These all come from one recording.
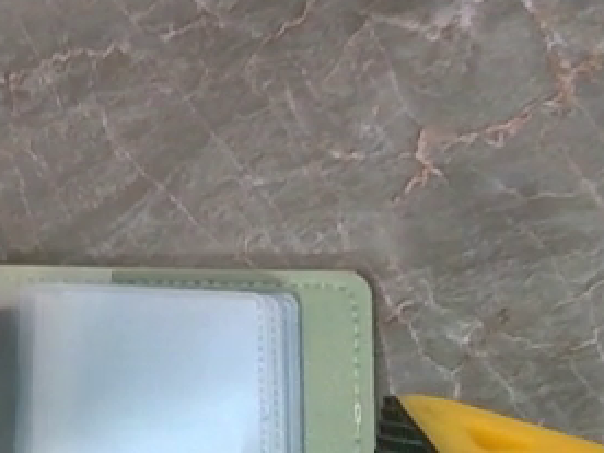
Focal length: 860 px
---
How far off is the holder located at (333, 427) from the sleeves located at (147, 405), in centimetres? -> 4.0
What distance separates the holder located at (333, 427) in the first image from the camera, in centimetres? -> 18.9
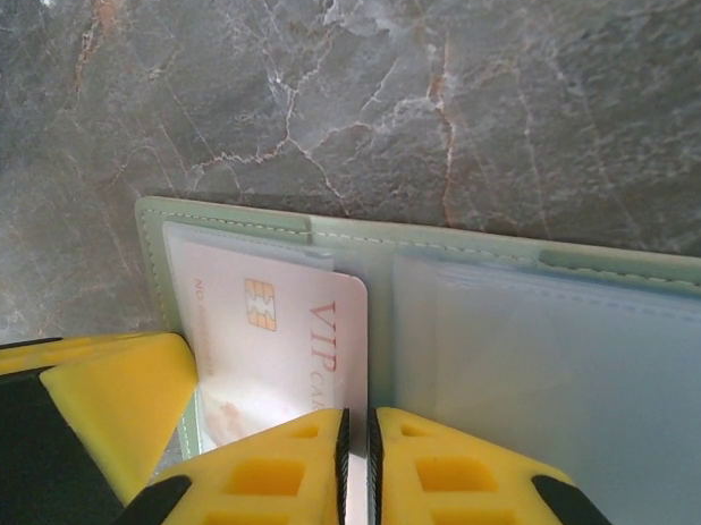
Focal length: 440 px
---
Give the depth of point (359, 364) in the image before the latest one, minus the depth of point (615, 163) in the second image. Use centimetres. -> 12.5
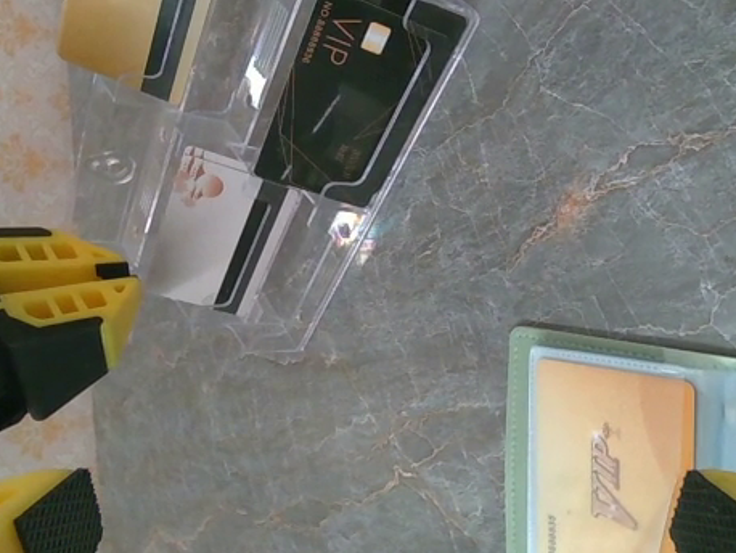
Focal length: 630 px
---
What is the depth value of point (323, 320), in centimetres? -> 33.2
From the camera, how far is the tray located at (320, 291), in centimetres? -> 32.9
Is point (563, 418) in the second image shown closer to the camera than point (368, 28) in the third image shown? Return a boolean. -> True
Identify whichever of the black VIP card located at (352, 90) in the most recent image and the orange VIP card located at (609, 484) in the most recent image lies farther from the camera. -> black VIP card
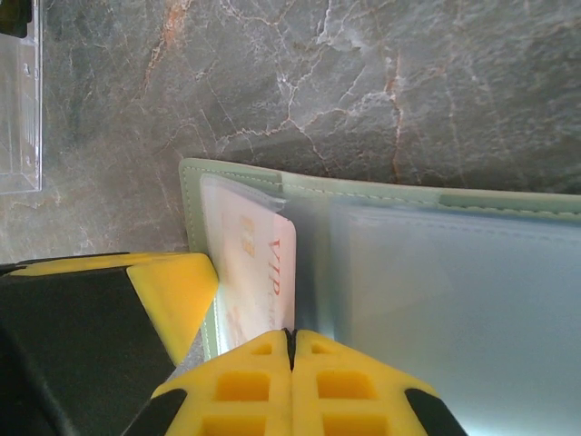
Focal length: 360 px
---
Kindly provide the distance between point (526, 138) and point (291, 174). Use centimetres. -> 6.2
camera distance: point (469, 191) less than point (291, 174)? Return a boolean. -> True
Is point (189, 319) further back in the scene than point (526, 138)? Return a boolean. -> True
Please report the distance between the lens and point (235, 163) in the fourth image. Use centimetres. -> 12.4
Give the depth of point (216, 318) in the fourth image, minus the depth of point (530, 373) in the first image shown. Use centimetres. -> -3.1
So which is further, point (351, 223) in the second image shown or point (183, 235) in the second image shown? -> point (183, 235) in the second image shown
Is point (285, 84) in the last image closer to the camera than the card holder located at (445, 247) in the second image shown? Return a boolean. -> False
